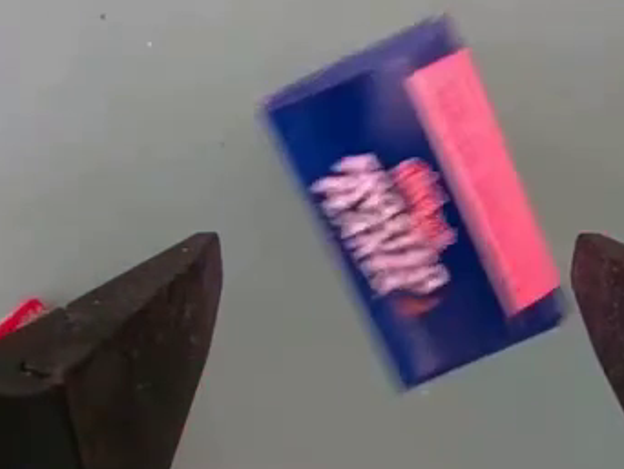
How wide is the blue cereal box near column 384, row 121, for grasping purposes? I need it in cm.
4.0 cm
